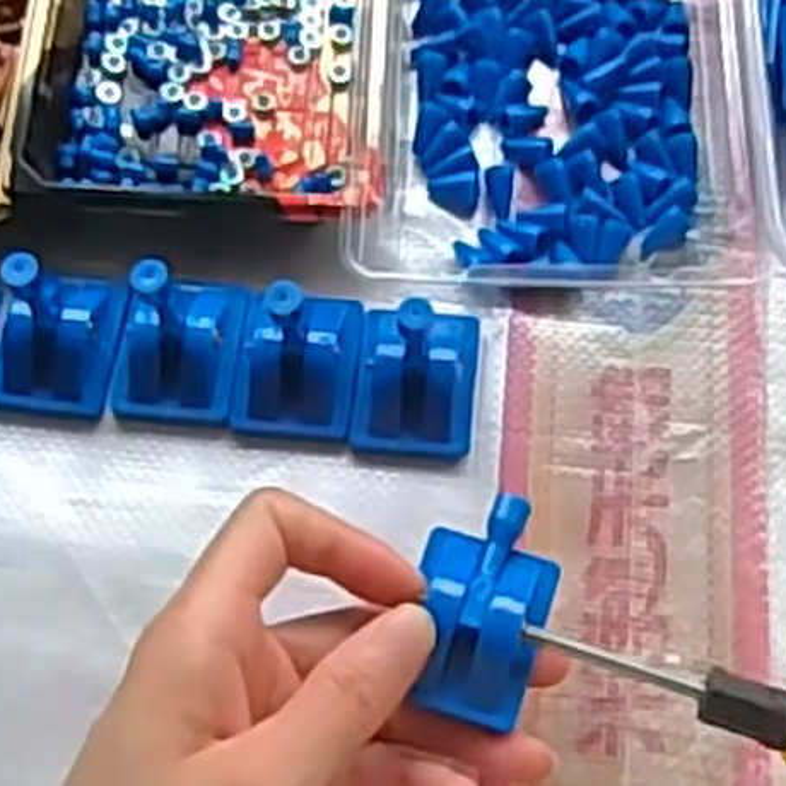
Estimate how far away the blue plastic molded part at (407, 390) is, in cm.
37.3
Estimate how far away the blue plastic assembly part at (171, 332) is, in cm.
37.7
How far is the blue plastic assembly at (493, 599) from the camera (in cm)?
32.7
